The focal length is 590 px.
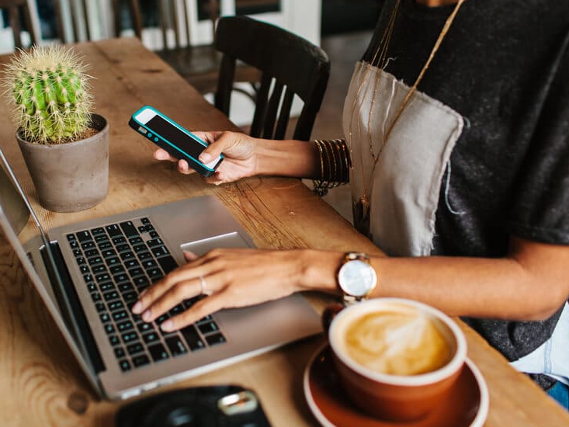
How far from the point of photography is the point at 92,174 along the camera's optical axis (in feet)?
3.02

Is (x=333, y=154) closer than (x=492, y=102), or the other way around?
(x=492, y=102)

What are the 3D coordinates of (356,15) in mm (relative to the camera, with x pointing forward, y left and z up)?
(5049, -611, 1674)

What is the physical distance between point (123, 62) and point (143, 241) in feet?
3.36

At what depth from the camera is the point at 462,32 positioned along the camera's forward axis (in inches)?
31.8

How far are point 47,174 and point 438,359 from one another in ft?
2.10

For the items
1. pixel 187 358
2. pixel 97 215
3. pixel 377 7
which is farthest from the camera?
pixel 377 7

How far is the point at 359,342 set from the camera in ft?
1.79

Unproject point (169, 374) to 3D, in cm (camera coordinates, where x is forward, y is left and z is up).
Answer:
(60, 12, -16)

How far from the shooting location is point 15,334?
700 mm

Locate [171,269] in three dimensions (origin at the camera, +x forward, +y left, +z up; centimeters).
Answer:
(78, 15, -7)

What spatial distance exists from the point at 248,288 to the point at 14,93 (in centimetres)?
45

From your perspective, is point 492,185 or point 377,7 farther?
point 377,7

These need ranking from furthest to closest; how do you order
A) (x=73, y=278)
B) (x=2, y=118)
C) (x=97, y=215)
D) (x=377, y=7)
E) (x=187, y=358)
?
1. (x=377, y=7)
2. (x=2, y=118)
3. (x=97, y=215)
4. (x=73, y=278)
5. (x=187, y=358)

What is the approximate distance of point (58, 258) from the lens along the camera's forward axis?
81 centimetres

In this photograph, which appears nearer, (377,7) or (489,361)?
(489,361)

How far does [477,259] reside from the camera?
729mm

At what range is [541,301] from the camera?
715 millimetres

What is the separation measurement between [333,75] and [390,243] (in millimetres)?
3275

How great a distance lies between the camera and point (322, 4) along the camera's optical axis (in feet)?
16.7

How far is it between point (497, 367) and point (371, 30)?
4.75m

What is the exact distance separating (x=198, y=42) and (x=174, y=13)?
383 millimetres

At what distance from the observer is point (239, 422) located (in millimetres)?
534
